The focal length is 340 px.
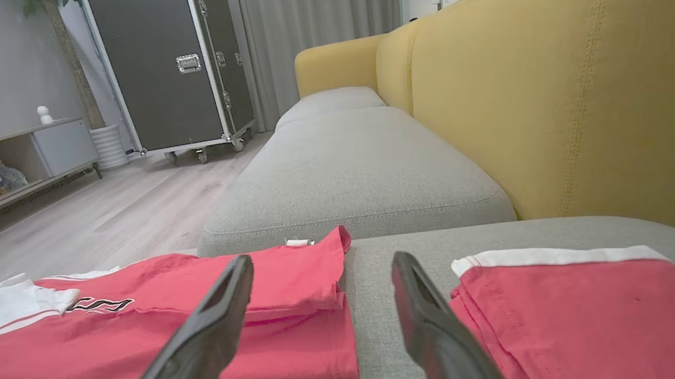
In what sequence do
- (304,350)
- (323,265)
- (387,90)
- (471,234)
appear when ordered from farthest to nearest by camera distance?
(387,90) → (471,234) → (323,265) → (304,350)

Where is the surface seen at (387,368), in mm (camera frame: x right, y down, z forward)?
(32, 114, 207)

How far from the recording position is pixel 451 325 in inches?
3.06

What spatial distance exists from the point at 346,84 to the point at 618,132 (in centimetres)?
236.3

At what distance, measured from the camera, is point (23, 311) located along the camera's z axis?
1.004 ft

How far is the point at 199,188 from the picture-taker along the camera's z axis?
2.032m

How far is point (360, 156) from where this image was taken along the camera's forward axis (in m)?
0.766

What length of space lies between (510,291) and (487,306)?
2.0cm

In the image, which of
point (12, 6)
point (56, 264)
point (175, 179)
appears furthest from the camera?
point (12, 6)

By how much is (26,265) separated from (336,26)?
3.035 metres

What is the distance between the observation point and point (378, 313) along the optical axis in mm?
260

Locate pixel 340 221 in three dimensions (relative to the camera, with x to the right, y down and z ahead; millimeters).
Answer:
(4, 52, 558)

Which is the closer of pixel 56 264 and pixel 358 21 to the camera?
pixel 56 264

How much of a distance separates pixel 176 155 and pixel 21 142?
1.119 m

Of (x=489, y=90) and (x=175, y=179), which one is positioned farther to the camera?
(x=175, y=179)

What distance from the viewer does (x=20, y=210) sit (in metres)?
2.209

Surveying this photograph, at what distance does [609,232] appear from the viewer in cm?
37.3

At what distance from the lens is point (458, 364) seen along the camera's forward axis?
67 millimetres

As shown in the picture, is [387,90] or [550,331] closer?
[550,331]

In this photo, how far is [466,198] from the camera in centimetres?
56.8

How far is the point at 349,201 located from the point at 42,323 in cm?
43.1

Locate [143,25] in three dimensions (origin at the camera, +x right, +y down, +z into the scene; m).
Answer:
(-1.275, -1.079, 2.321)

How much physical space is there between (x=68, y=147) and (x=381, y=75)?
226.6 cm
